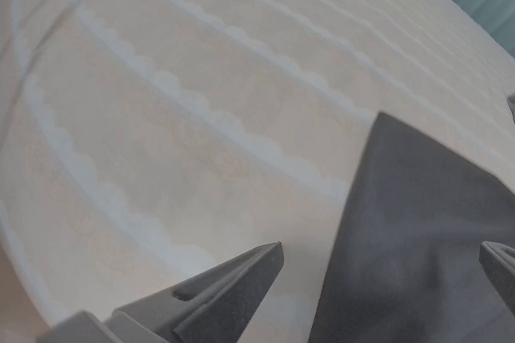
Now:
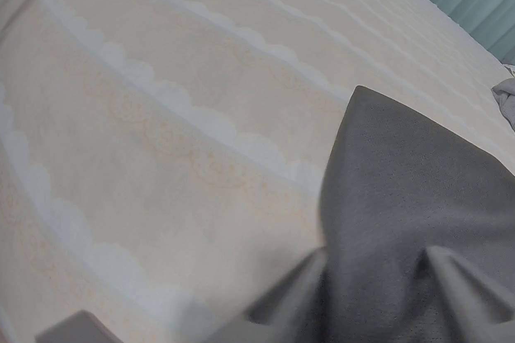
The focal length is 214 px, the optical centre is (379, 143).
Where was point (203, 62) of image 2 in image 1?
[250, 92]
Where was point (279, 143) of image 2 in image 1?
[316, 164]
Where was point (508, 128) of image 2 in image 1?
out of view
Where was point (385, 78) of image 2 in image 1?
[403, 97]
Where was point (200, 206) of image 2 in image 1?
[259, 214]
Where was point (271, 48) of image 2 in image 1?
[306, 75]
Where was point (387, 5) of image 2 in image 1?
[409, 14]
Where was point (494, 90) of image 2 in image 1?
[510, 99]
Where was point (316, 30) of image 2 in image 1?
[343, 52]
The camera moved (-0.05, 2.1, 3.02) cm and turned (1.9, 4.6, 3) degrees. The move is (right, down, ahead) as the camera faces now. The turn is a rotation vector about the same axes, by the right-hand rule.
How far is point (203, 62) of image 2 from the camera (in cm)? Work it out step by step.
Same point in image 1: (250, 92)
Lens distortion: too large to triangulate
Depth ≈ 10.1 cm
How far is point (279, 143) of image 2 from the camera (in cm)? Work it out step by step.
Same point in image 1: (316, 164)
Lens distortion: too large to triangulate
Depth ≈ 10.6 cm
